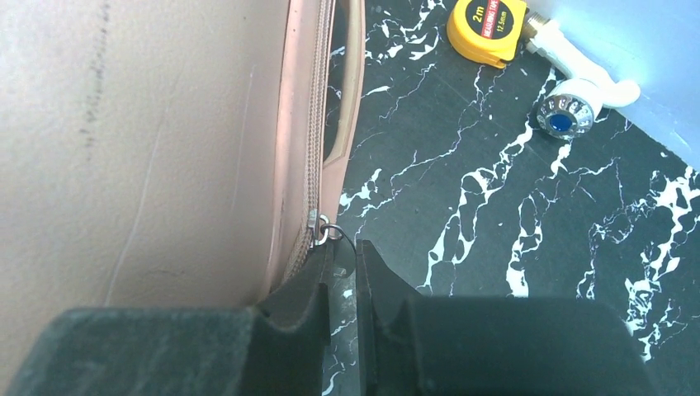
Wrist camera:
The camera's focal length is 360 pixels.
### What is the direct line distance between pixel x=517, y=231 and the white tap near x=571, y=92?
It comes to 10.6 cm.

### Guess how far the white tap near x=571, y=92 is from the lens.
Maybe 25.3 cm.

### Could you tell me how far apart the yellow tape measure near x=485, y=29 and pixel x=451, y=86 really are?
Approximately 5.0 cm.

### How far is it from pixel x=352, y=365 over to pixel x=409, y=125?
Looks like 17.5 cm.

